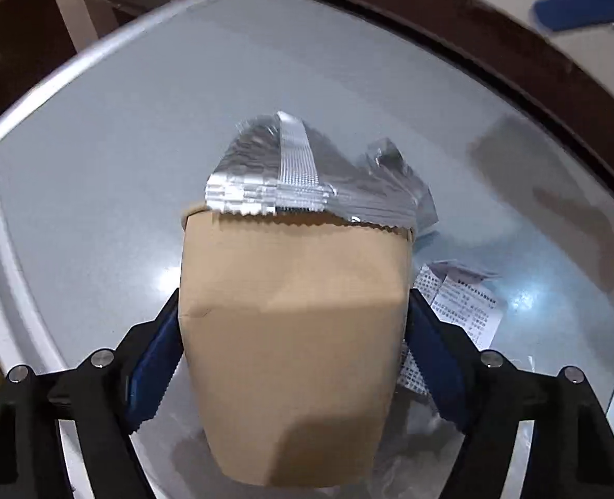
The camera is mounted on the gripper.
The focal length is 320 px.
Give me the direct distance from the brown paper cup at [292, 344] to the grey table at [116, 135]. About 7 in.
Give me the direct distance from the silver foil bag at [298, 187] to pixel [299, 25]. About 9 in.
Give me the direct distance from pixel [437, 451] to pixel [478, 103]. About 9 in.
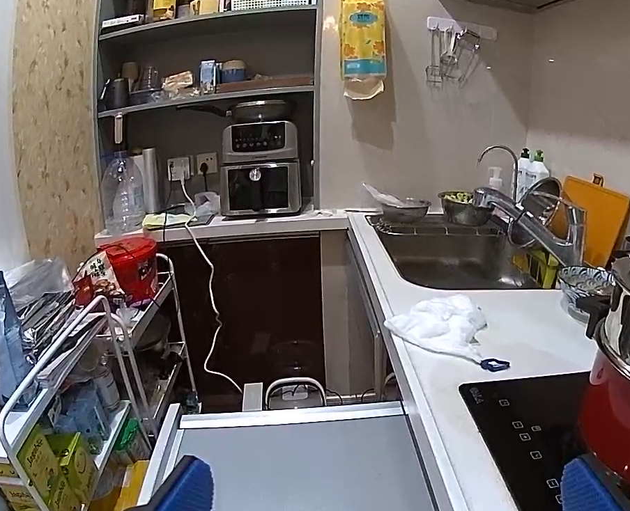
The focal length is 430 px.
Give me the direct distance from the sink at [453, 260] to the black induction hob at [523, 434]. About 39 in.
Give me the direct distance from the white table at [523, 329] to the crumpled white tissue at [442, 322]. About 5 in.
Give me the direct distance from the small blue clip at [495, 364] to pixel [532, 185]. About 32 in.
